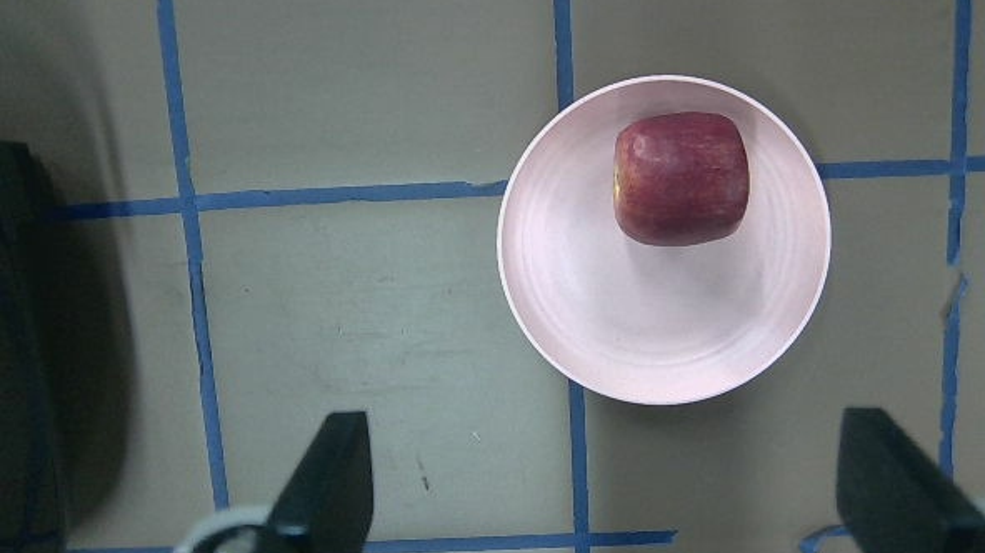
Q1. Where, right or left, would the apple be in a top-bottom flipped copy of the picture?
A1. right

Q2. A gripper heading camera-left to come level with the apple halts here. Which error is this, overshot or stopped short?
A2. overshot

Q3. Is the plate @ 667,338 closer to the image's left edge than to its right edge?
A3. no

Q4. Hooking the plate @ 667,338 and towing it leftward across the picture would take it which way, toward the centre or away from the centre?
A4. toward the centre

